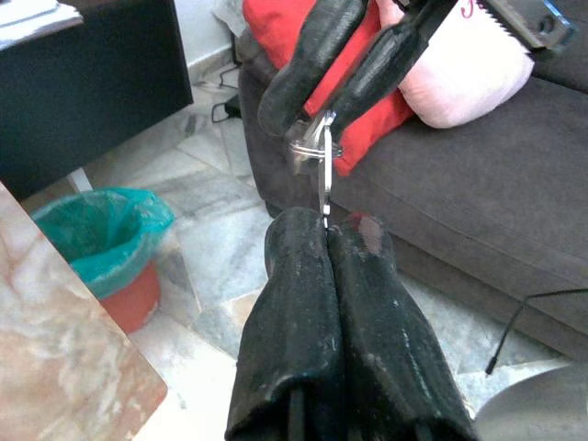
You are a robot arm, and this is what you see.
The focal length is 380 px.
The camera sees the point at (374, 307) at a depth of 0.062 meters.
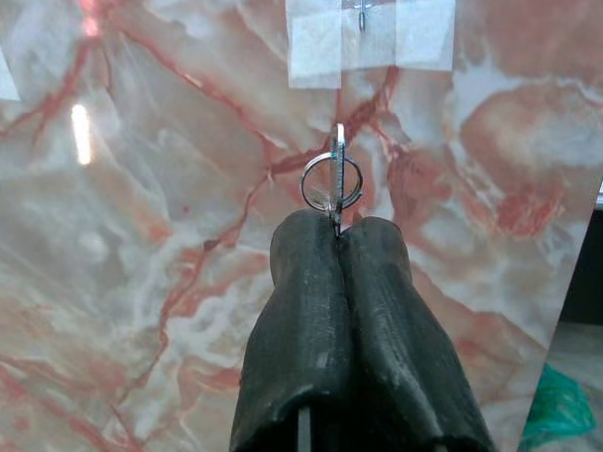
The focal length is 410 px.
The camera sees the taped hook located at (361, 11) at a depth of 0.241 meters.
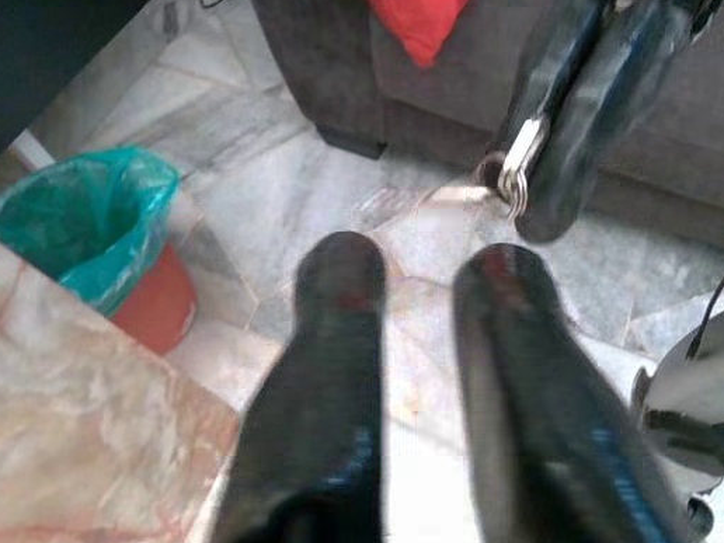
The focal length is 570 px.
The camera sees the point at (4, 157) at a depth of 1.041 meters.
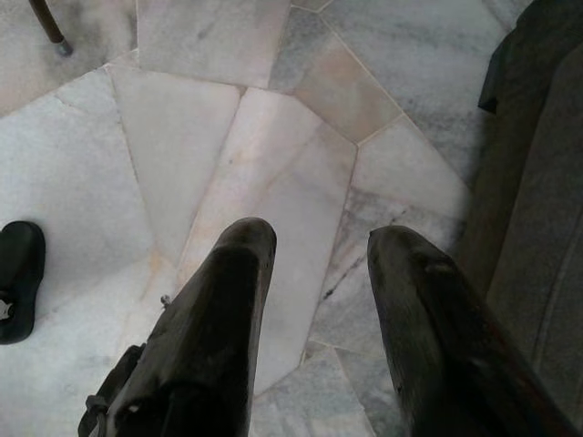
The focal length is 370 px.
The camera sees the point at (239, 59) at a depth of 0.671 meters.
